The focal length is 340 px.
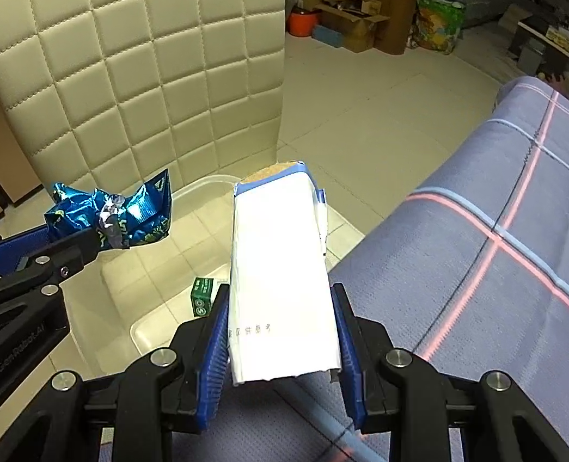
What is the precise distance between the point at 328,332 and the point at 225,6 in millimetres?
405

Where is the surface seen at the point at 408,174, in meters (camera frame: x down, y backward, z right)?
(-0.229, -1.313, 0.512)

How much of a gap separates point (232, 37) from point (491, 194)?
1.167 feet

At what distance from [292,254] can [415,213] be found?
14.0 centimetres

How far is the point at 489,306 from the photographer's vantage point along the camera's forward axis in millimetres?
170

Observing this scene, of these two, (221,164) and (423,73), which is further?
(423,73)

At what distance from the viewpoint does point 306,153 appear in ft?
4.427

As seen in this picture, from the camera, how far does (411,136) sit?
4.770ft

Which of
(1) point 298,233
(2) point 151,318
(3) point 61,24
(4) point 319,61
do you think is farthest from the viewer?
(4) point 319,61

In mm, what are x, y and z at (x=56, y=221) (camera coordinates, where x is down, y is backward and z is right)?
(-4, -147, -120)

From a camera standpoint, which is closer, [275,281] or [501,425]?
[501,425]

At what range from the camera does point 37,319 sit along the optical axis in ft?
0.273

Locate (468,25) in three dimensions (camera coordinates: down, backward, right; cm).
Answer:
(-198.8, -246.5, 181.8)

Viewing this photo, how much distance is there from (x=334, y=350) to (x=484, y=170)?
22.8cm

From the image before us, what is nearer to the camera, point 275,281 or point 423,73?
point 275,281

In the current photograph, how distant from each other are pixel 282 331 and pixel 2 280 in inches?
4.11

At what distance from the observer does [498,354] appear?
153 mm

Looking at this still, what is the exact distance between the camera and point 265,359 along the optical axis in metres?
0.087

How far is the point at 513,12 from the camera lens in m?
2.812

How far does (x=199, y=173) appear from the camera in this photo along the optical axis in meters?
0.524

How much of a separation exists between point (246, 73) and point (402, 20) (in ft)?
6.279

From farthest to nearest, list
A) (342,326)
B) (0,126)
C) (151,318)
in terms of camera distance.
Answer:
(0,126)
(151,318)
(342,326)

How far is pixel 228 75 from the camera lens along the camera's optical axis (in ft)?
1.381
